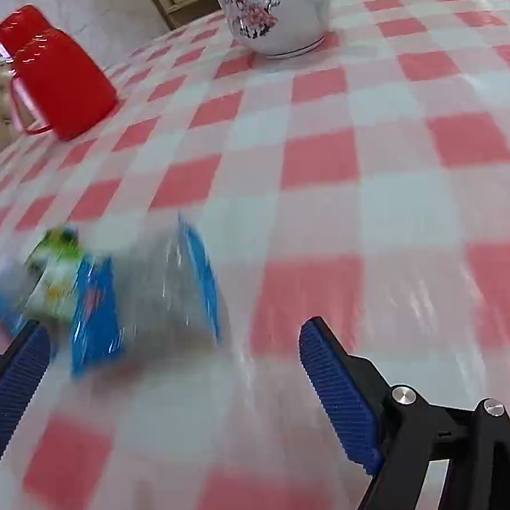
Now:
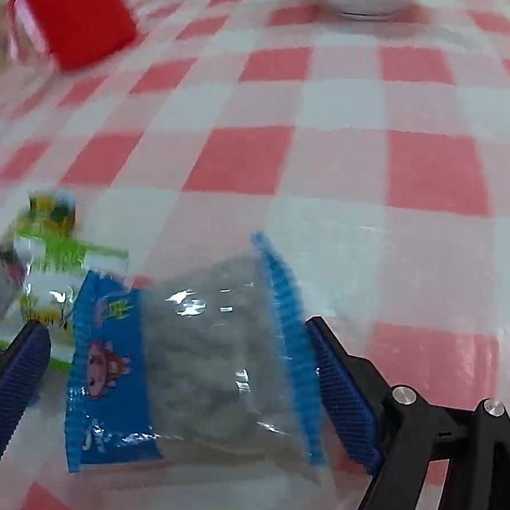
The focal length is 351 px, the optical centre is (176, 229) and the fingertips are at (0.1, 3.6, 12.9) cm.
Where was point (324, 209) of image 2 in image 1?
[237, 203]
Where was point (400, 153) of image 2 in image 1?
[293, 153]
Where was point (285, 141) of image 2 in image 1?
[216, 163]
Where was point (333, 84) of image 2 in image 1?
[254, 115]
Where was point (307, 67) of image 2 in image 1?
[238, 106]
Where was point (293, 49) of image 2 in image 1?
[231, 94]
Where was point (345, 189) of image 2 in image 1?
[252, 186]
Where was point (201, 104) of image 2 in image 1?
[163, 149]
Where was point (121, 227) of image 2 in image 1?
[109, 242]
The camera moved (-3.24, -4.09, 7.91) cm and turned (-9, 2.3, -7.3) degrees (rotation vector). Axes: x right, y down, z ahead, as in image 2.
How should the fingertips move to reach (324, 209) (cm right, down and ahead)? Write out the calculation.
In image 1: (237, 203)
Lens distortion: too large to triangulate
Estimated depth ≈ 15.4 cm
Right of the camera ≈ 6.9 cm
Down from the camera ≈ -0.9 cm
From the fingertips = (right, down, depth) - fingertips = (6.9, -0.9, 15.4) - (0.1, 3.6, 12.9) = (6.8, -4.5, 2.5) cm
Would closing now pinch that exact spot? no
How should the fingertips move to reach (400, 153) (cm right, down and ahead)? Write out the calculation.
In image 1: (293, 153)
Lens distortion: too large to triangulate
Estimated depth ≈ 15.4 cm
Right of the camera ≈ 11.8 cm
Down from the camera ≈ -4.0 cm
From the fingertips = (right, down, depth) - fingertips = (11.8, -4.0, 15.4) - (0.1, 3.6, 12.9) = (11.7, -7.6, 2.5) cm
Would closing now pinch that exact spot? no
